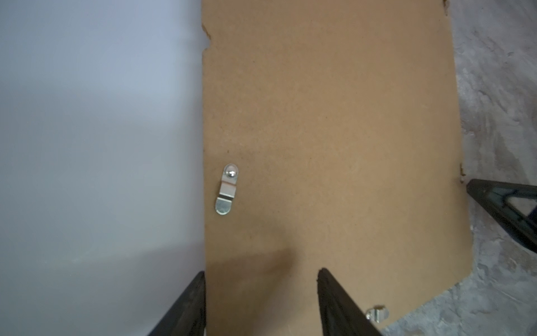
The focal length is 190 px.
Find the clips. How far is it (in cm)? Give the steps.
Position in the image: (226, 189)
Edge pixels: (221, 214), (233, 164)
Apparent size = sqrt((233 - 221)^2 + (214 - 164)^2) = 51 px
Real size: about 2.5 cm
Depth = focal length * real size / apparent size = 190 * 2.5 / 51 = 9.3 cm
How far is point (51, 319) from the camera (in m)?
0.092
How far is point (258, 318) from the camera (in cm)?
10.3
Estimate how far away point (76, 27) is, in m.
0.101
